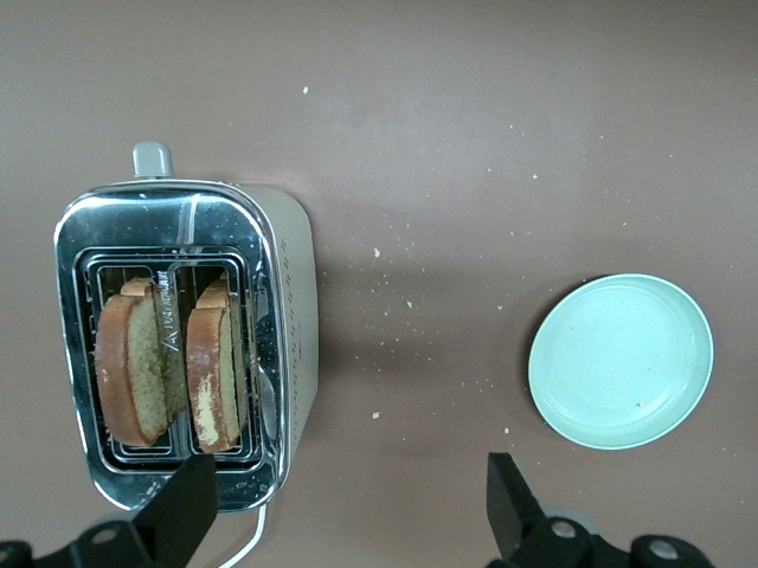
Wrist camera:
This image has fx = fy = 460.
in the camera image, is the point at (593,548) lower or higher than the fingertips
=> lower
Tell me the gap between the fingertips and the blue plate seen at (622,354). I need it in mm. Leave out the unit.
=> 439
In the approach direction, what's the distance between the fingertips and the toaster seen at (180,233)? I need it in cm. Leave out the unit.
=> 14.3
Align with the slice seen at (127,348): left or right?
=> left
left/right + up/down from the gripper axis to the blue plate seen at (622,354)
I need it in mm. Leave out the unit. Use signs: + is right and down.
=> 275, 40
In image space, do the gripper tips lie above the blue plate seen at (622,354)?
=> no
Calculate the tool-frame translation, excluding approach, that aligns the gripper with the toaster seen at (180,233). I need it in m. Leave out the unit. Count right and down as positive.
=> -0.122, -0.086
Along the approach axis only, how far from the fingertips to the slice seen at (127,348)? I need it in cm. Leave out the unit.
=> 11.0
